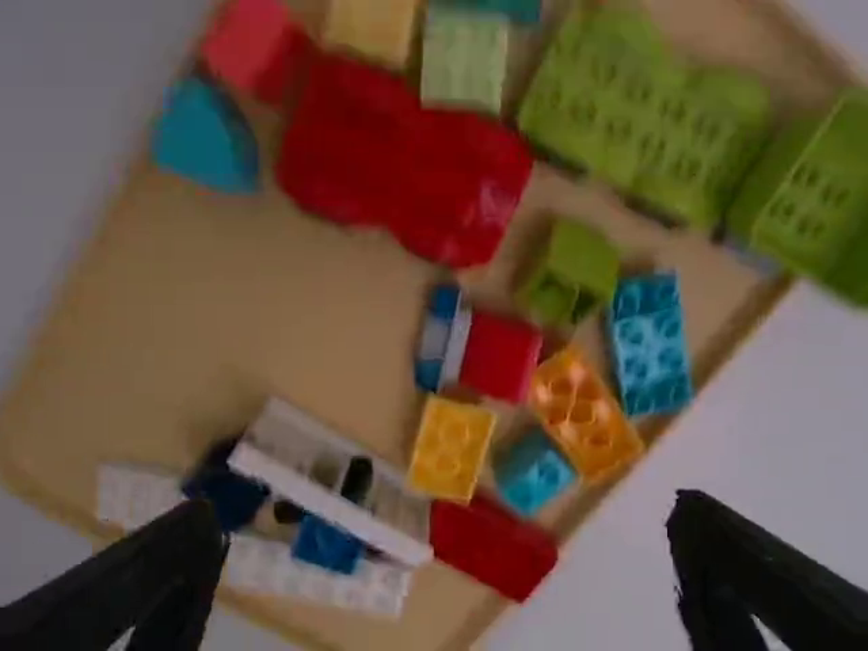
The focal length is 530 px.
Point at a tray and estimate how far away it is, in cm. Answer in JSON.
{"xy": [313, 300], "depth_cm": 24.7}
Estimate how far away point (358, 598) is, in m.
0.284
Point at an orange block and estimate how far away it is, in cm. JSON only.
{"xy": [583, 411], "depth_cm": 24.3}
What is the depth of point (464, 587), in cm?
29.0
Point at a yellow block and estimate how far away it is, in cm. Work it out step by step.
Position in the image: (450, 445)
Edges: (416, 441), (485, 459)
Span in the image = √((485 - 416)² + (459 - 441)²) = 71 px
Real span ≈ 3.3 cm
Depth = focal length × real span / span in the image = 530 × 3.3 / 71 = 24.6 cm
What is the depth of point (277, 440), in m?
0.246
